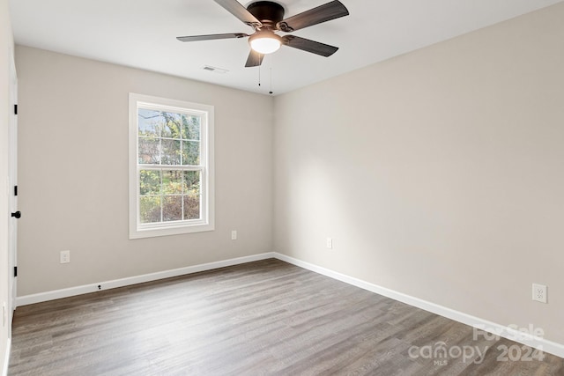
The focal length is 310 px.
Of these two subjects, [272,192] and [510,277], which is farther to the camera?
[272,192]

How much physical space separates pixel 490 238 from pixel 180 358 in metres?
2.59

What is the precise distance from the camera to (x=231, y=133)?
4.50 m

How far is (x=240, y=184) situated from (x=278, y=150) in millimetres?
812

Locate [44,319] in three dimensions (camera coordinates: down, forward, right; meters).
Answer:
(1.16, 2.77, -2.09)

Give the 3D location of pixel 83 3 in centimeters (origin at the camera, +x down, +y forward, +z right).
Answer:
(-136, 232, -147)

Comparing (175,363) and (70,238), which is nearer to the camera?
(175,363)

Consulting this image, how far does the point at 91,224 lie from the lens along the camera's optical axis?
135 inches

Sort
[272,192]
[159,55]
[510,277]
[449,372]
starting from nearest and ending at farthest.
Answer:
[449,372], [510,277], [159,55], [272,192]

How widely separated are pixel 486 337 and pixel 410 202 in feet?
4.24

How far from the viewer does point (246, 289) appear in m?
3.54

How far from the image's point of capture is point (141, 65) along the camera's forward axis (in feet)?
11.8

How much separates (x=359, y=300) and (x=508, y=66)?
2.47 meters

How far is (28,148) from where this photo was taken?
3.09 m

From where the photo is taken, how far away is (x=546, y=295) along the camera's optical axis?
7.63 feet

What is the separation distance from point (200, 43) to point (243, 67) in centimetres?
73

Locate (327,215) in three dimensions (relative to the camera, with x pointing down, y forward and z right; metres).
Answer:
(0.35, 4.07, 0.59)

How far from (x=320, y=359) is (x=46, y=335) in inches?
84.5

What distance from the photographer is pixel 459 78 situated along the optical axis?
110 inches

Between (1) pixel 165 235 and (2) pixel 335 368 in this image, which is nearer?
(2) pixel 335 368

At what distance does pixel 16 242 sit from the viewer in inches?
118

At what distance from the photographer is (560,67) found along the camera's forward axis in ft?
7.41

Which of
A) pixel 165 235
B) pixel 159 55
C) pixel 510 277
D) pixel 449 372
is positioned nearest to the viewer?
pixel 449 372
